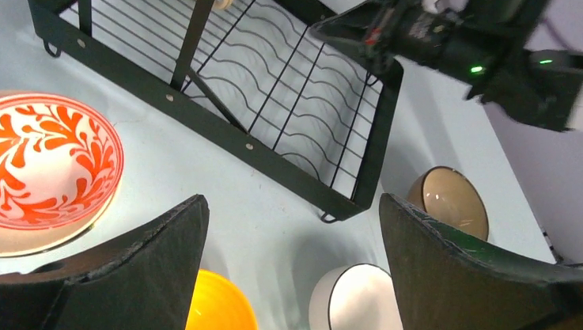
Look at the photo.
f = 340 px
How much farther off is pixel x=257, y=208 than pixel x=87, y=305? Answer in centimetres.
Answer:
34.2 centimetres
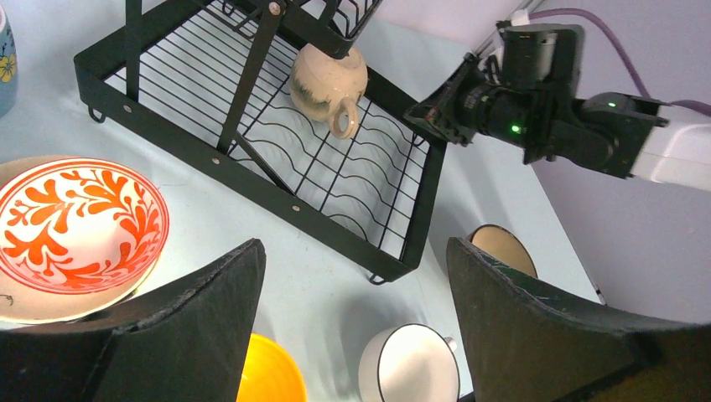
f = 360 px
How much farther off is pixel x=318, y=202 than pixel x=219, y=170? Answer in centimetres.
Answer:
8.0 centimetres
